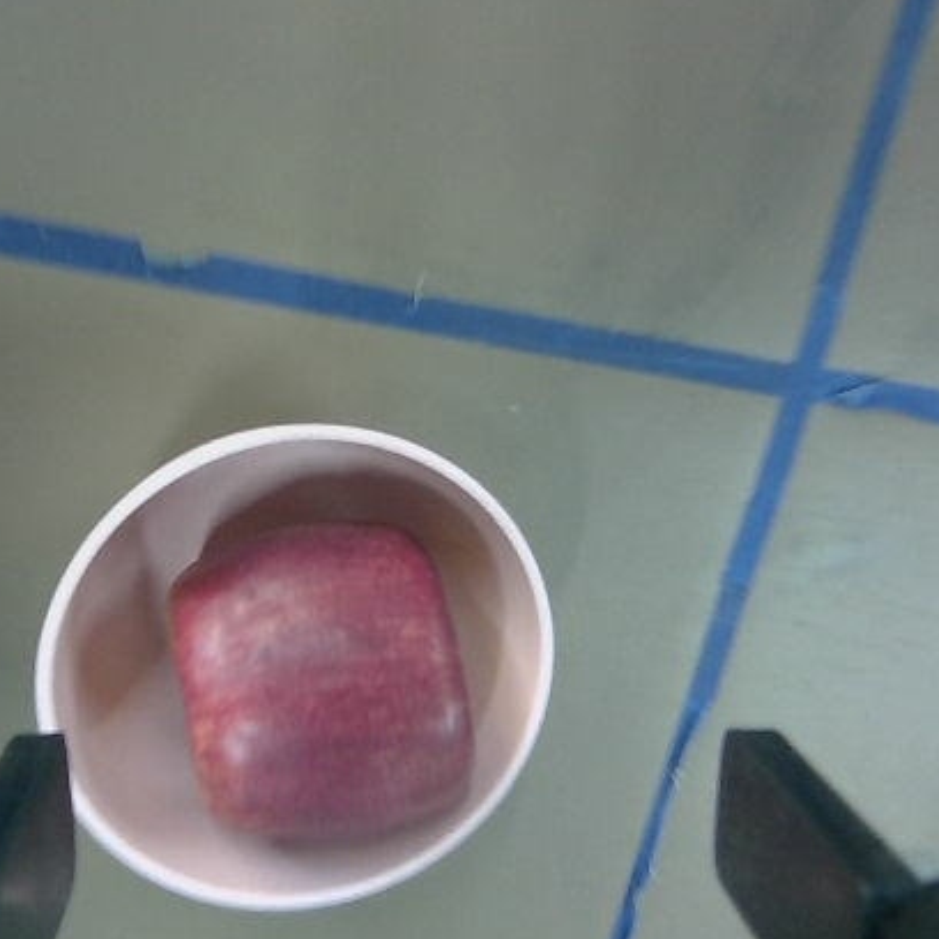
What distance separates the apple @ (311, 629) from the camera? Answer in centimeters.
The apple @ (311, 629) sits about 23.0 cm away.
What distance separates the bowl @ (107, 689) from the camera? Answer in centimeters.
The bowl @ (107, 689) sits about 26.2 cm away.
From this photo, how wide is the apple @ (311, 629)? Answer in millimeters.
Close to 61 mm.
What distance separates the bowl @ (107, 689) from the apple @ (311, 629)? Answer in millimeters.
Just about 62 mm.
